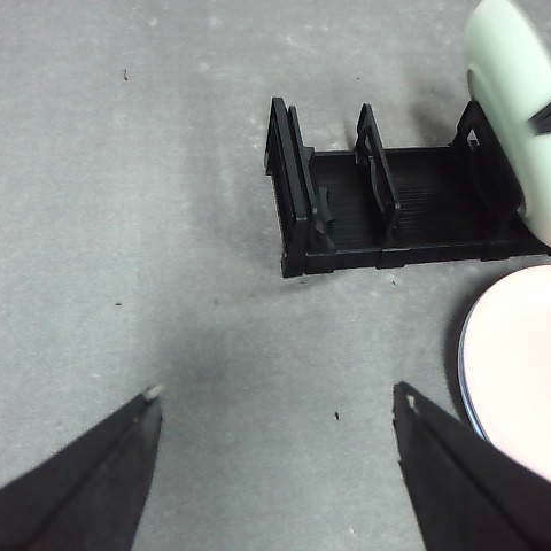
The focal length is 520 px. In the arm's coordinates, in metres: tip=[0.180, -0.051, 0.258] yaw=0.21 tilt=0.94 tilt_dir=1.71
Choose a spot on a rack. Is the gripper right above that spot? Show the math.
Rack: at (385, 217)
Where the gripper would land: (246, 536)
Gap right in the picture ≈ 0.095 m
Gap up in the picture ≈ 0.208 m
Picture right, in the arm's axes = (cos(yaw), sin(yaw)) = (cos(0.21), sin(0.21)) = (0.978, 0.208)
Picture up, in the arm's axes = (-sin(yaw), cos(yaw)) = (-0.208, 0.978)
Move = gap right × picture right + gap up × picture up = 0.095 × (0.978, 0.208) + 0.208 × (-0.208, 0.978) = (0.050, 0.223) m
New position = tip + move = (0.180, -0.051) + (0.050, 0.223) = (0.230, 0.172) m
Distance to move = √(0.050² + 0.223²) = 0.229 m
Lined up (within 0.02 m)? 0.229 ≥ 0.02, so no
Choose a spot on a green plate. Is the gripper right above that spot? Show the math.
Green plate: at (529, 137)
Where the gripper would land: (246, 536)
Gap right in the picture ≈ 0.162 m
Gap up in the picture ≈ 0.205 m
Picture right, in the arm's axes = (cos(yaw), sin(yaw)) = (cos(0.21), sin(0.21)) = (0.978, 0.208)
Picture up, in the arm's axes = (-sin(yaw), cos(yaw)) = (-0.208, 0.978)
Move = gap right × picture right + gap up × picture up = 0.162 × (0.978, 0.208) + 0.205 × (-0.208, 0.978) = (0.116, 0.234) m
New position = tip + move = (0.180, -0.051) + (0.116, 0.234) = (0.296, 0.183) m
Distance to move = √(0.116² + 0.234²) = 0.261 m
Lined up (within 0.02 m)? 0.261 ≥ 0.02, so no
